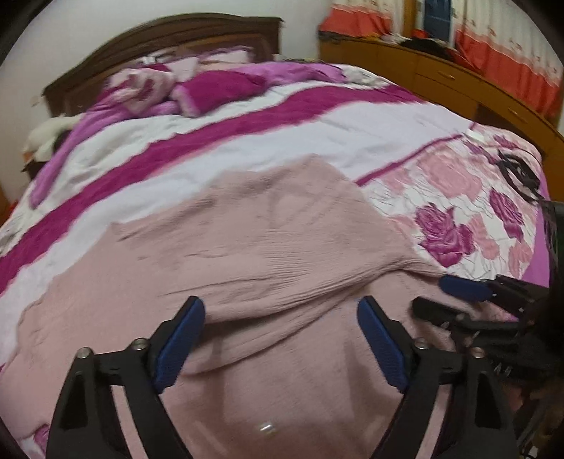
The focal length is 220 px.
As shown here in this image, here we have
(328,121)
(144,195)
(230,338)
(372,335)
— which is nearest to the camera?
(372,335)

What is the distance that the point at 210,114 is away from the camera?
1.706ft

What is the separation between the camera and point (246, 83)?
0.556 meters

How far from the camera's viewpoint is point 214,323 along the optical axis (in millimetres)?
143

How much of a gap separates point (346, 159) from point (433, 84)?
1.550m

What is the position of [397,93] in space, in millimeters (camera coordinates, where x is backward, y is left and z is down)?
(-617, -423, -504)

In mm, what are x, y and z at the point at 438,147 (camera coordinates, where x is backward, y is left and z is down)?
(-319, -294, -157)

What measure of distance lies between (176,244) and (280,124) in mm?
312

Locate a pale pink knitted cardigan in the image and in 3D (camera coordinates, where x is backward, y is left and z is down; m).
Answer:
(252, 248), at (-0.208, 0.027, 0.018)

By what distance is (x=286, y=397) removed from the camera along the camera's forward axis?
0.385 feet

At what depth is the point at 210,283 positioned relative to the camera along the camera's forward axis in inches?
6.39

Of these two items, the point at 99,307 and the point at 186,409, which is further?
the point at 99,307

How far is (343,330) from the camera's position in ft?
0.501

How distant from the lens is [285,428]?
0.100m

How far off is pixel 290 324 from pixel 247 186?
0.169 meters

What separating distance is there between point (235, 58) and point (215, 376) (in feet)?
5.938

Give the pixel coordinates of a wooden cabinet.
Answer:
(460,80)

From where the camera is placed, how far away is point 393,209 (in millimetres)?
247

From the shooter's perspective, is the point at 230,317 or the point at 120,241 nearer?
the point at 230,317
